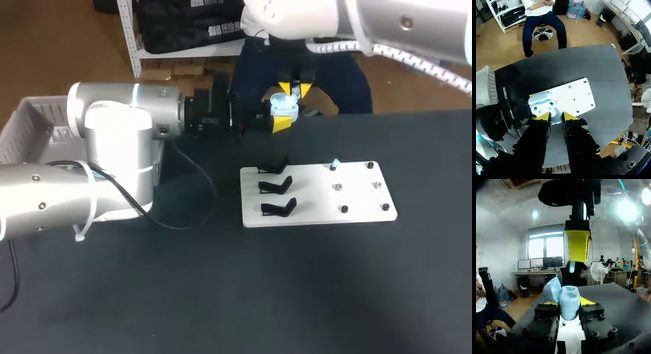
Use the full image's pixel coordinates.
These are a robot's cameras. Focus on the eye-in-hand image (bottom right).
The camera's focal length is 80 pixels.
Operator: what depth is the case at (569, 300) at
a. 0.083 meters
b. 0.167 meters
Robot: a. 0.083 meters
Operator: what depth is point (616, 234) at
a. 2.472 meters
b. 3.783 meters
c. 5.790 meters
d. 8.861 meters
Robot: a. 2.472 meters
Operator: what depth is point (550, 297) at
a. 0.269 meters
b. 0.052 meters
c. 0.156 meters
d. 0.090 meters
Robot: d. 0.090 meters
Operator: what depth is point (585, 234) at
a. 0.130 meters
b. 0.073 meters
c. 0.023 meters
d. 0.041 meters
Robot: b. 0.073 meters
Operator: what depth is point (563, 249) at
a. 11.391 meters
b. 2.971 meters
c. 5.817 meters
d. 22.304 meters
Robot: b. 2.971 meters
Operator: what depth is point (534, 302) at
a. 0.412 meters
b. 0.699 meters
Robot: a. 0.412 meters
